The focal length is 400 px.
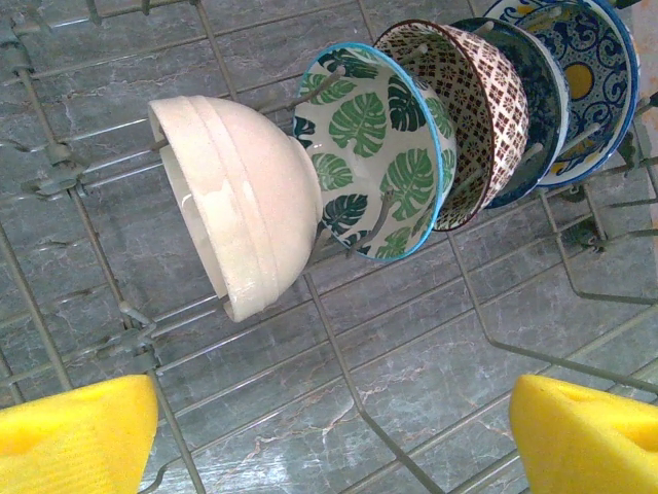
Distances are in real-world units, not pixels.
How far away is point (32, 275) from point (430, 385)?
29.0 cm

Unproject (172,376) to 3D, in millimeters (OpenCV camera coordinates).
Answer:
(-108, 89, 269)

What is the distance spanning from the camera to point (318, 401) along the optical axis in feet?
0.96

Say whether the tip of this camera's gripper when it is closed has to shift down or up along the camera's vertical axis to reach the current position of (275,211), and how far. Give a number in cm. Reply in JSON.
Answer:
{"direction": "up", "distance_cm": 4.9}

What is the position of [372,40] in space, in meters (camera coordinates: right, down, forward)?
(0.032, -0.164, 0.324)

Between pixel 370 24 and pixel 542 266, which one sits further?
pixel 542 266

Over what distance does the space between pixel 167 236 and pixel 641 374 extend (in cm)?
41.6

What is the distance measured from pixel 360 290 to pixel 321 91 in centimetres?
14.6

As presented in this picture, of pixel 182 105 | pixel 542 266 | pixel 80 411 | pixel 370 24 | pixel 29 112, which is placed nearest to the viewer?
pixel 80 411

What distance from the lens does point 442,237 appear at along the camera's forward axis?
328mm

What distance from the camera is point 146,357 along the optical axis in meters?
0.27

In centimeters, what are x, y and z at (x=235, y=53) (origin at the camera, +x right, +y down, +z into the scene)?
(-7.2, -14.0, 29.4)

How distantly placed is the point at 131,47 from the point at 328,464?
0.33 m

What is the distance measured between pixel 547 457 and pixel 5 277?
29.9cm

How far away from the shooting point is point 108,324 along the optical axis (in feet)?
0.86

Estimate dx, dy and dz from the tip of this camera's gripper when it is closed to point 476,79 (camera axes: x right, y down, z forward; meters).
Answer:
(0.063, -0.107, 0.082)

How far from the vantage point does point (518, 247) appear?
13.62 inches

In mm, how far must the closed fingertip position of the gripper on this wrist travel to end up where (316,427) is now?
221

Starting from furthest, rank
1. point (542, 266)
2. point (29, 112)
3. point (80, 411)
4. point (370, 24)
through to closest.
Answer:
point (542, 266) > point (370, 24) > point (29, 112) > point (80, 411)

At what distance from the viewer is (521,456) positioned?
0.09m

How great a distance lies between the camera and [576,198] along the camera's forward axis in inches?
14.00

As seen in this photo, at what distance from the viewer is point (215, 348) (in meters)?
0.28

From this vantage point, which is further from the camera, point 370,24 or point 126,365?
point 370,24

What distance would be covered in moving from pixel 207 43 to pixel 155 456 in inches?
11.32

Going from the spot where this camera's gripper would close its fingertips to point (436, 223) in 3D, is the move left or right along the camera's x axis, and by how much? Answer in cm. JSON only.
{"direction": "right", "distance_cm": 5.9}

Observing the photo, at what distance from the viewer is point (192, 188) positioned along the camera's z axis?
0.15 m

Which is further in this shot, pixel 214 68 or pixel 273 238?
pixel 214 68
